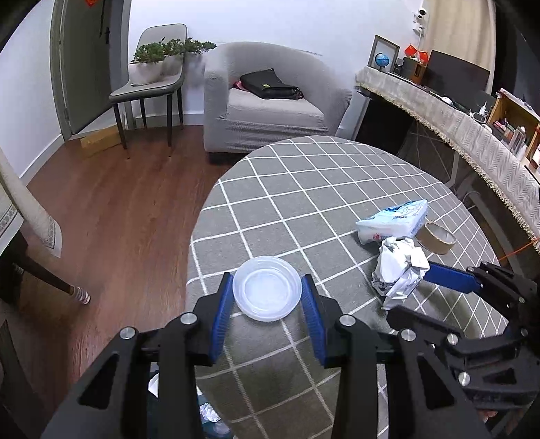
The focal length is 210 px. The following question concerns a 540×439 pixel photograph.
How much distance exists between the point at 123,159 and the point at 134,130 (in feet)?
1.525

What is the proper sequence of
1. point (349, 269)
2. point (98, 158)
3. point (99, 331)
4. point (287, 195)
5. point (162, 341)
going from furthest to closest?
point (98, 158), point (99, 331), point (287, 195), point (349, 269), point (162, 341)

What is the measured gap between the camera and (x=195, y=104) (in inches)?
52.41

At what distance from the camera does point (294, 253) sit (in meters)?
0.165

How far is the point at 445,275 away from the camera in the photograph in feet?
0.413

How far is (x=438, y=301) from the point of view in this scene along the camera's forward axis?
0.149 meters

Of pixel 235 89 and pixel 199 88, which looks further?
pixel 199 88

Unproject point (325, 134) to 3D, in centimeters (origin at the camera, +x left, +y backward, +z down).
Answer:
(-28.8, -100.8, -44.0)

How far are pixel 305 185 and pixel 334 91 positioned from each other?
89.3 centimetres

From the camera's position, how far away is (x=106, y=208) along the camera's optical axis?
0.792m

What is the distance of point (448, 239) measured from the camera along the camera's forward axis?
19.7cm

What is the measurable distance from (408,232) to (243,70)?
1.339m

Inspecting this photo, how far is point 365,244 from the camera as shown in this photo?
0.185 m

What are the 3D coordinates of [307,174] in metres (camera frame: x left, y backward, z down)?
(-0.045, -0.245, -0.053)

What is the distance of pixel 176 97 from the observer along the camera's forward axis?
1.239 metres

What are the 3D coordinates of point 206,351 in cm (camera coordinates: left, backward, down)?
(2.2, -6.2, 4.6)

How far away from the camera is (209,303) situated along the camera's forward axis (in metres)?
0.089

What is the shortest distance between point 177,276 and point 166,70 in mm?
1217

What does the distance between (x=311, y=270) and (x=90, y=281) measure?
823mm

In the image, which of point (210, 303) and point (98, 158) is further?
point (98, 158)

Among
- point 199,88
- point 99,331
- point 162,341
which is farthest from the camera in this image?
point 199,88

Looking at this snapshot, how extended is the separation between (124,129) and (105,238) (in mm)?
1162

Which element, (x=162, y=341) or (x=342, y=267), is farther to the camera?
(x=342, y=267)
